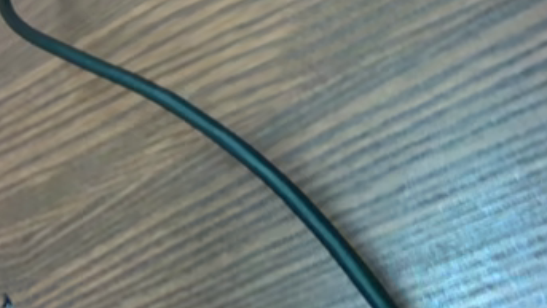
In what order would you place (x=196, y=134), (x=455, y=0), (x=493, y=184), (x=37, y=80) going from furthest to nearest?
(x=37, y=80), (x=196, y=134), (x=455, y=0), (x=493, y=184)

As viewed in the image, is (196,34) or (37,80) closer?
(196,34)

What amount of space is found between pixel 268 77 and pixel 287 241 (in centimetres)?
5.0

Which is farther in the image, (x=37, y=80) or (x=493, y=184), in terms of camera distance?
(x=37, y=80)

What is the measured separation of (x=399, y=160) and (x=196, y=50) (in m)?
0.081

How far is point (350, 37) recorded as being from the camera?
144 millimetres

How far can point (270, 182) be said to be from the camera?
0.388ft

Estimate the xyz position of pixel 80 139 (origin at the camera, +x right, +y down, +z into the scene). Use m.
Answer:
(-0.068, -0.005, 0.184)

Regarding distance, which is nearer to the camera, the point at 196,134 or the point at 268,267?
the point at 268,267

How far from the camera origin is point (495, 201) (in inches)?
4.38

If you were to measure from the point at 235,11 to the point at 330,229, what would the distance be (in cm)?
8.8

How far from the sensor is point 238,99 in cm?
15.6

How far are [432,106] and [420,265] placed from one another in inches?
1.52

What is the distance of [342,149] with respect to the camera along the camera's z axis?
0.133m

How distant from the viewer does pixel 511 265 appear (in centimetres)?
10.5

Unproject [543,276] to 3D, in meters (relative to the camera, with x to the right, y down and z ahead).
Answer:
(0.054, 0.025, 0.102)

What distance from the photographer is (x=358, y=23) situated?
0.145m

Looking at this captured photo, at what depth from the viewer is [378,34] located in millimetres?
140

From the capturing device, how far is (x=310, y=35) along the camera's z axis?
0.151 metres

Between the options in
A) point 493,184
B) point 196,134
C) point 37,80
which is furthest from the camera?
point 37,80

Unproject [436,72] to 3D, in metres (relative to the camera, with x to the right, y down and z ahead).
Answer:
(0.041, -0.020, 0.128)

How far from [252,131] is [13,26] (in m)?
0.083
